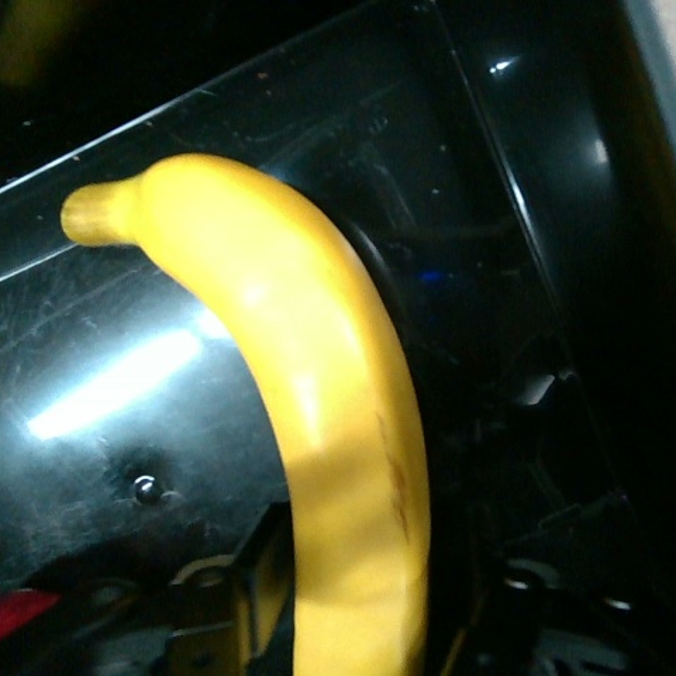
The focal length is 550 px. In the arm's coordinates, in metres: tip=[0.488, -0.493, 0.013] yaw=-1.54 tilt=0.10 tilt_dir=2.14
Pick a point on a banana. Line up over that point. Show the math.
Banana: pixel (337, 409)
Going straight down, the gripper lands at: (377, 550)
Gap right in the image ~ -0.002 m
Gap up in the image ~ 0.053 m
Image right, in the arm's axes = (cos(yaw), sin(yaw)) = (cos(-1.54), sin(-1.54)) = (0.031, -1.000)
Image up, in the arm's axes = (-sin(yaw), cos(yaw)) = (1.000, 0.031)
Move = gap right * image right + gap up * image up = -0.002 * (0.031, -1.000) + 0.053 * (1.000, 0.031) = (0.053, 0.004) m
New position = tip + move = (0.488, -0.493) + (0.053, 0.004) = (0.541, -0.489) m
Distance to move = sqrt(0.053**2 + 0.004**2) = 0.053 m
Lined up before the move (within 0.02 m)? 0.053 >= 0.02, so no
